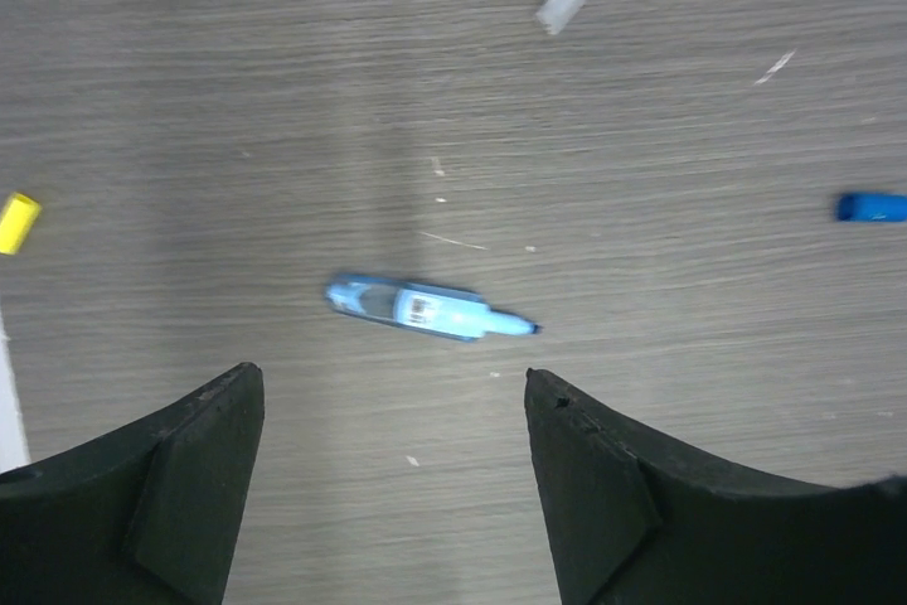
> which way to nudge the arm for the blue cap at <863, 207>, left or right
Right, judging by the image.
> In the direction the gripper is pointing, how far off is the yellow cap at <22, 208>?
13.7 cm forward.
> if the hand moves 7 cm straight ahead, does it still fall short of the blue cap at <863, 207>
Yep.
